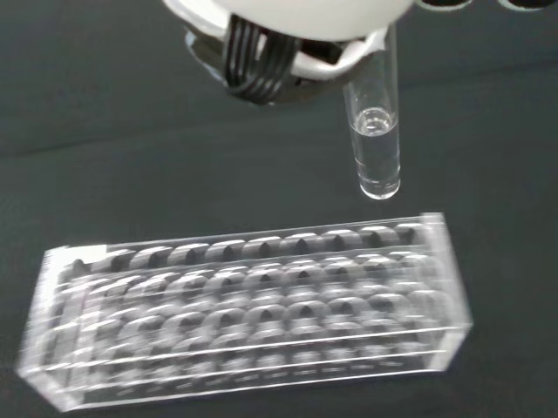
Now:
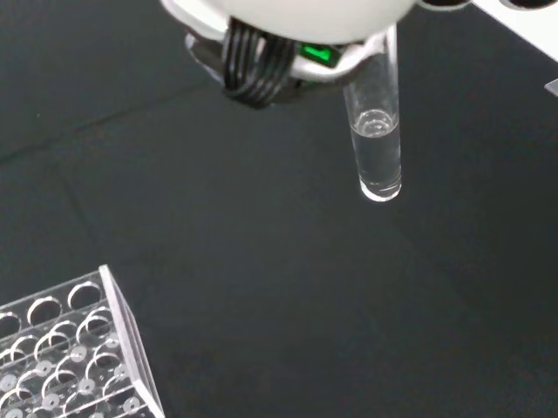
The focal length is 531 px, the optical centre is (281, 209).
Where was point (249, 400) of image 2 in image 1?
[525, 382]
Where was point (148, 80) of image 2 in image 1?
[437, 56]
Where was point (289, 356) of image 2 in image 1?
out of view
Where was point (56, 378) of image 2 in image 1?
[339, 303]
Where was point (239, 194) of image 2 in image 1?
[524, 183]
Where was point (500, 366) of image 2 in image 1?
out of view
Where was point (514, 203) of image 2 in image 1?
out of view
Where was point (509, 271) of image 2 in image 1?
out of view
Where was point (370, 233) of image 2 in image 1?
out of view
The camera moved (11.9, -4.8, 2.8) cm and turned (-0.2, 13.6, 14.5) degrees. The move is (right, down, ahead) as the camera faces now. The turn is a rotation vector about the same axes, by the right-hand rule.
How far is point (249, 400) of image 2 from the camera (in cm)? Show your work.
In image 1: (525, 382)
Lens distortion: small
Without the rotation = (525, 382) rotated by (0.2, -13.6, -14.5) degrees = (417, 320)
Disparity in x = 417 - 249 = 168 px
Pixels from centre = 417 - 281 = 136 px
Depth = (focal length * move right - pixels from centre * move ahead) / disparity = (531 * 11.9 - 136 * 2.8) / 168 = (6318.9 - 380.8) / 168 = 5938.1 / 168 = 35.3 cm
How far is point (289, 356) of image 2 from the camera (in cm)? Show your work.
In image 1: out of view, so can't triangulate
Depth ~ 37.8 cm
